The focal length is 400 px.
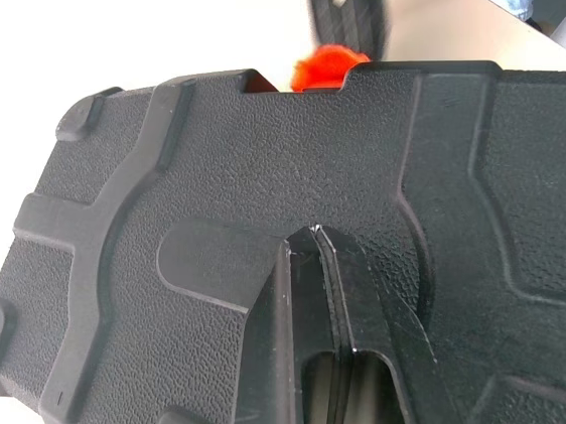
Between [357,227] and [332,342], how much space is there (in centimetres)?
4.6

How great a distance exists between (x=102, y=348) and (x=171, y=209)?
52mm

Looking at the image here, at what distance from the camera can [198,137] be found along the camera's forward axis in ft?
0.478

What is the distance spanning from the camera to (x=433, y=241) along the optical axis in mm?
98

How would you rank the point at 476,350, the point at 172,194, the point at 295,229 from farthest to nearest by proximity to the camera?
the point at 172,194
the point at 295,229
the point at 476,350

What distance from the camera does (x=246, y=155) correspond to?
0.435 feet

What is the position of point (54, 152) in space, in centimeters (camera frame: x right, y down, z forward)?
(-10.5, -2.8, 18.3)

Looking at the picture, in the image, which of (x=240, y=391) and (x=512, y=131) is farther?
(x=512, y=131)

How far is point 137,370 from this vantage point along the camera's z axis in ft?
0.403

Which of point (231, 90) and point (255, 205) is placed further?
point (231, 90)

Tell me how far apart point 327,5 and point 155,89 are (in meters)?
0.075

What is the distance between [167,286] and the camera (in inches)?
5.02

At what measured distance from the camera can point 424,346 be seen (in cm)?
6.3

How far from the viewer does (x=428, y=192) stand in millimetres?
102

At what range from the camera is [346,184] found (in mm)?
110

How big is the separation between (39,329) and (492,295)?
0.156 metres

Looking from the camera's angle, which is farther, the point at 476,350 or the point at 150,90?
the point at 150,90

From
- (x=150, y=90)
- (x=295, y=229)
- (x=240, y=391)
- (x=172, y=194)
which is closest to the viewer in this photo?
(x=240, y=391)

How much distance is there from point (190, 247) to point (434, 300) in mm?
75

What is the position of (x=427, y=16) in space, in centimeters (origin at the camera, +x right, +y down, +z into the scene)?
(6.3, -8.6, 17.5)

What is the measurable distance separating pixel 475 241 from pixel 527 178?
2.1 centimetres

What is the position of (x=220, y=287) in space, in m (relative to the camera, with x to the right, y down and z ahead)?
(-0.019, 0.022, 0.118)

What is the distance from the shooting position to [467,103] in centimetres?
10.8
